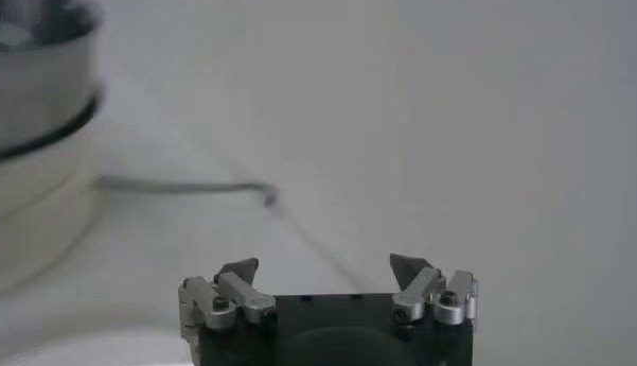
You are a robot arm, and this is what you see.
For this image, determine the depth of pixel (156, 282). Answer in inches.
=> 13.2 in
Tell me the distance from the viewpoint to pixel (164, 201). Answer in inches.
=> 16.3 in
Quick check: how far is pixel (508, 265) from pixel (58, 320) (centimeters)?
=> 40.6 cm
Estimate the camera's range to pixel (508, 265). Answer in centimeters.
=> 35.1 cm
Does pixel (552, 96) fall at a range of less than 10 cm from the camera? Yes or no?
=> no
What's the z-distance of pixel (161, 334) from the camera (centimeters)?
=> 30.4 cm
